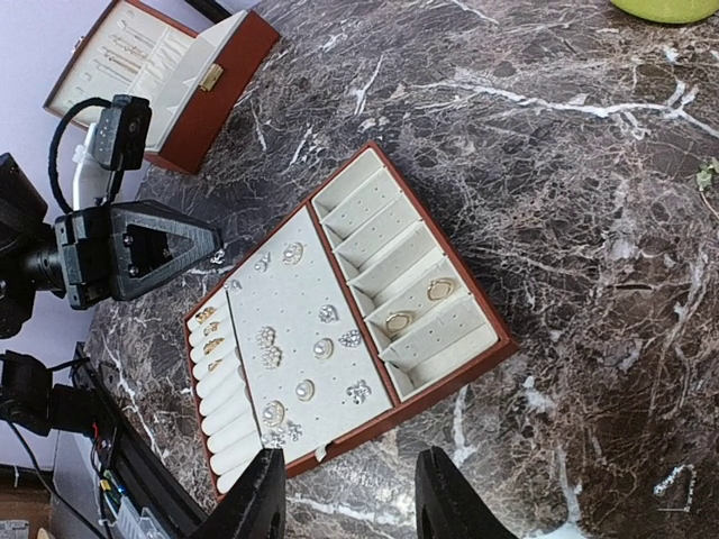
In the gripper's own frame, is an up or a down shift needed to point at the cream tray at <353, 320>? Down.
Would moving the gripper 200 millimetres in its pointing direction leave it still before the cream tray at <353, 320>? No.
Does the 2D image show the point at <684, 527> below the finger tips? Yes.
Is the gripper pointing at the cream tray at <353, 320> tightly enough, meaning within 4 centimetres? Yes.
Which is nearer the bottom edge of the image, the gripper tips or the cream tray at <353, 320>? The gripper tips.
